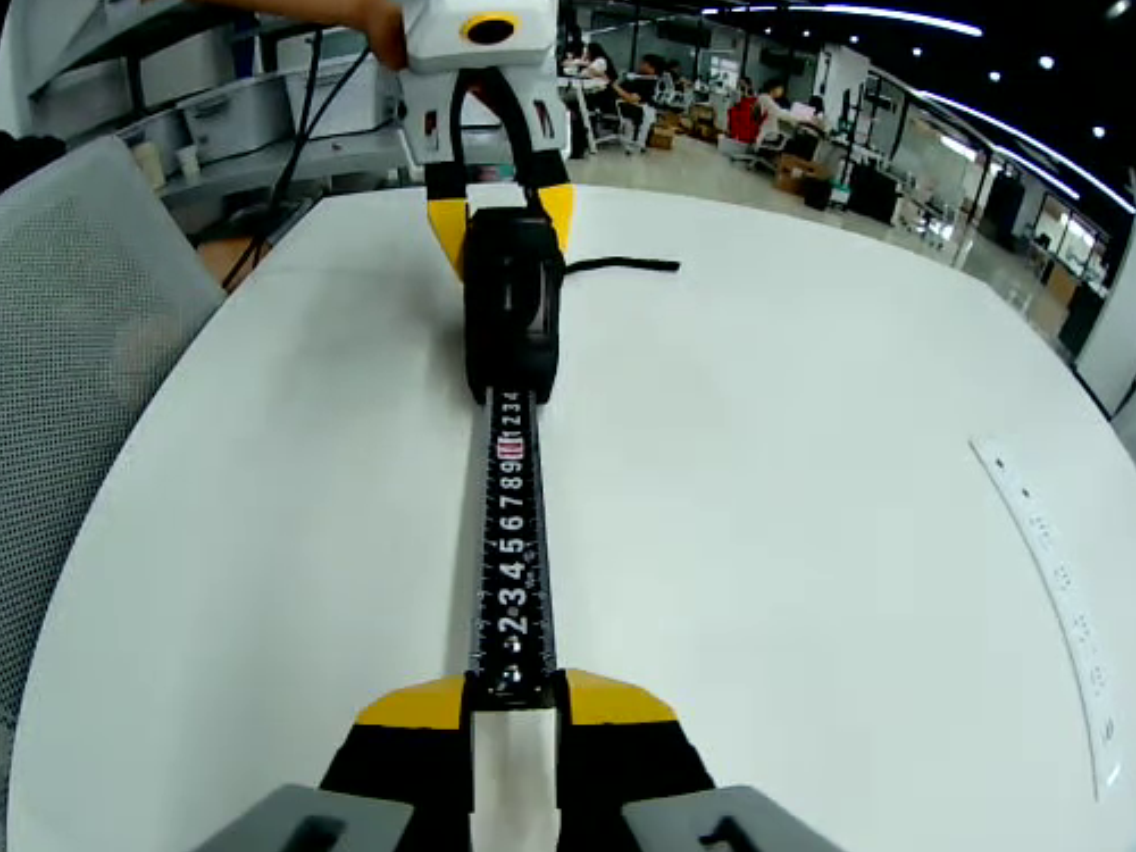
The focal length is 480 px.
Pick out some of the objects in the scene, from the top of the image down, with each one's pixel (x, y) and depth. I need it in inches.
1. white plastic bin: [364, 101], 37.4 in
2. white plastic bin: [248, 114], 36.2 in
3. red backpack: [744, 119], 140.3 in
4. gray metal shelf: [385, 148], 34.1 in
5. cardboard box: [791, 169], 128.1 in

